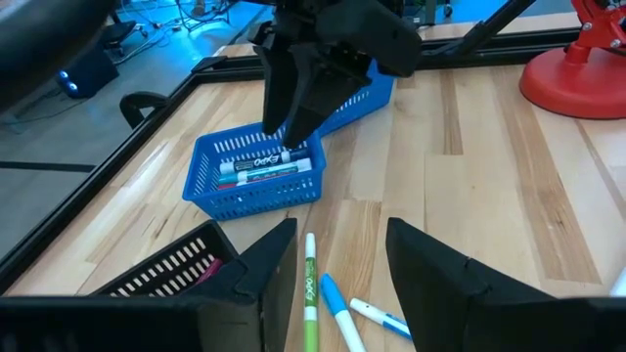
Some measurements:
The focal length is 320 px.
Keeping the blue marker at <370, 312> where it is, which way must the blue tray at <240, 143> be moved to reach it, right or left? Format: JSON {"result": "right"}
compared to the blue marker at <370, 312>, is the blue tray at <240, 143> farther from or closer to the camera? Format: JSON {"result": "farther"}
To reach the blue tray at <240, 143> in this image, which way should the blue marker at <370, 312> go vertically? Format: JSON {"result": "up"}
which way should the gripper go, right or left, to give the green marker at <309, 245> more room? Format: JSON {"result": "right"}
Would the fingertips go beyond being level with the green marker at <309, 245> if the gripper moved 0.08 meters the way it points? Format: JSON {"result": false}
